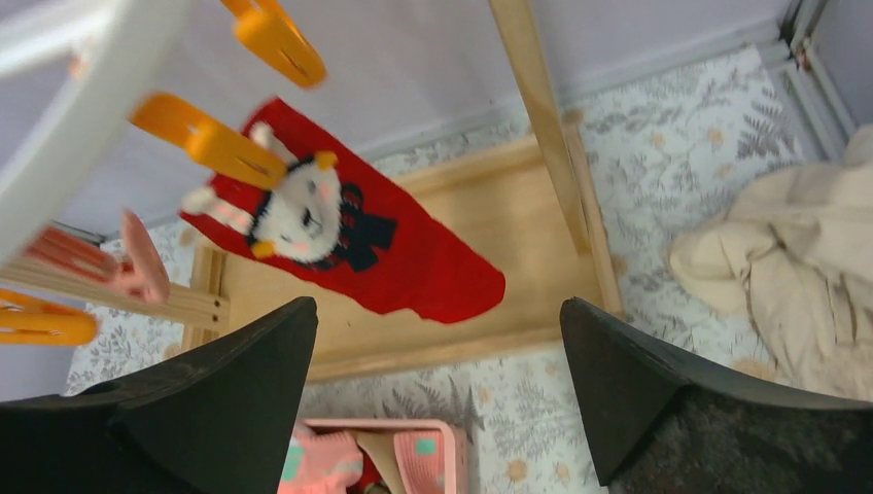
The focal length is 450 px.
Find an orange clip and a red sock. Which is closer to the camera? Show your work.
Orange clip: at (216, 146), depth ≈ 15.6 cm
Red sock: at (383, 256), depth ≈ 26.4 cm
Compare the depths: 15.6 < 26.4
Closer: orange clip
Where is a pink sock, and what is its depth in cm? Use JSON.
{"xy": [419, 452], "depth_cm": 44.1}
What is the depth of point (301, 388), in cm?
13.4
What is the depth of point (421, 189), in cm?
57.7
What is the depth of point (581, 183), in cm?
47.4
